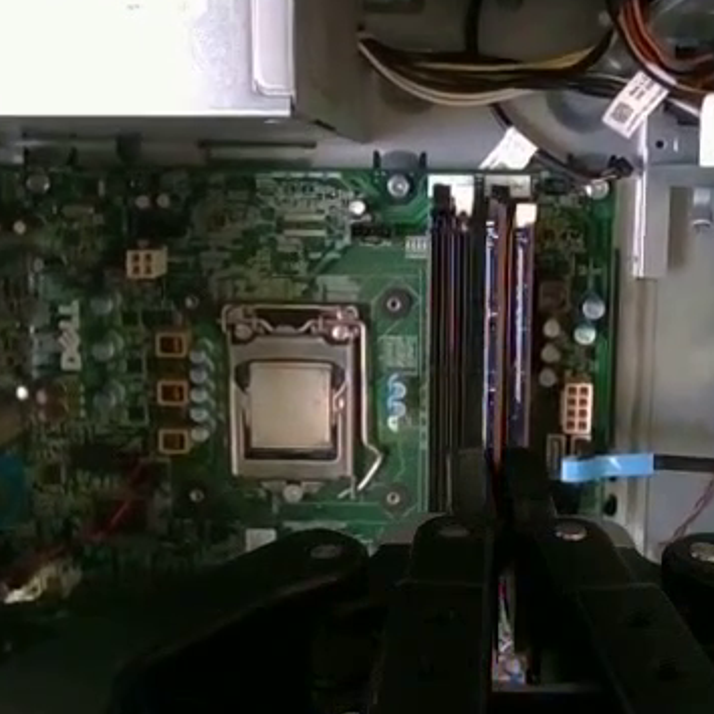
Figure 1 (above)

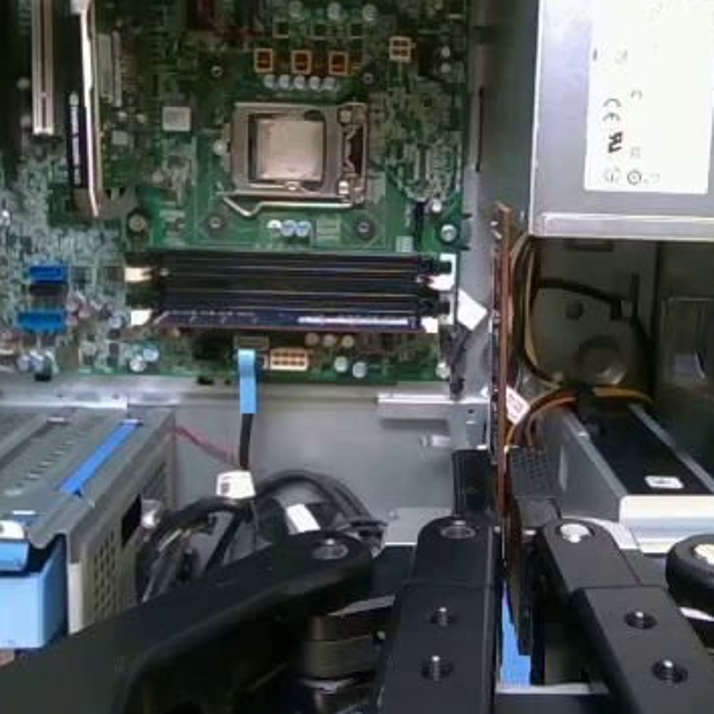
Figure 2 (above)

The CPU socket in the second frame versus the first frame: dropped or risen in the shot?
risen
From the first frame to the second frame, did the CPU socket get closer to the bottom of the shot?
no
